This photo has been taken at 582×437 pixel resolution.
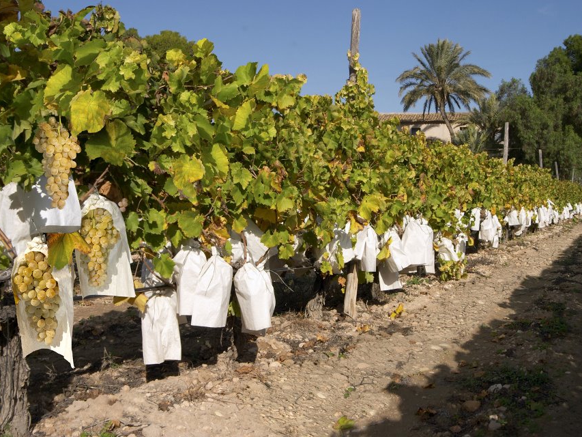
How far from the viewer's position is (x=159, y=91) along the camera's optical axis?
3373 millimetres

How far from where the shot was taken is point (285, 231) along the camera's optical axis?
427 cm

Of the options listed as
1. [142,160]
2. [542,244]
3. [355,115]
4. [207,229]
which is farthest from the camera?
[542,244]

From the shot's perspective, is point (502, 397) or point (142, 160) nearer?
point (142, 160)

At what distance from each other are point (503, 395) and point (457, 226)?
5527 millimetres

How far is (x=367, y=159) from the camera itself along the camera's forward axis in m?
6.02

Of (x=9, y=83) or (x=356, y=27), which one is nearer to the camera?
(x=9, y=83)

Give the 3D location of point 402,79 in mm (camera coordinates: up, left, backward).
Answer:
(9123, -7307, -35759)

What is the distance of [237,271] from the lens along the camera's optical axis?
13.3ft

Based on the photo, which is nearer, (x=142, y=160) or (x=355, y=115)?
(x=142, y=160)

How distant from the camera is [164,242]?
3.54 metres

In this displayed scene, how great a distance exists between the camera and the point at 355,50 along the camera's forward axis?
7264 millimetres

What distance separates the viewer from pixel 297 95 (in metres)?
5.01

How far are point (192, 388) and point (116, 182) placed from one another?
1.82 meters

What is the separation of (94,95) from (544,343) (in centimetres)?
469

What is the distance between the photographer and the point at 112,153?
8.72ft

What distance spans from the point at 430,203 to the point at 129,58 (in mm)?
5673

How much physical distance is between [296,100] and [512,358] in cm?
308

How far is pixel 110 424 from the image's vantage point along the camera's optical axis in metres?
3.44

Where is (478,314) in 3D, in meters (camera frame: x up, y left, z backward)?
(-1.22, -2.39, -6.92)

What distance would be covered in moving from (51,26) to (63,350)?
1588 millimetres

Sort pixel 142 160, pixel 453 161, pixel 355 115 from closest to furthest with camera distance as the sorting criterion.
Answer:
pixel 142 160, pixel 355 115, pixel 453 161

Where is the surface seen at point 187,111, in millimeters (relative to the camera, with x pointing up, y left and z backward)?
(640, 618, -3279)
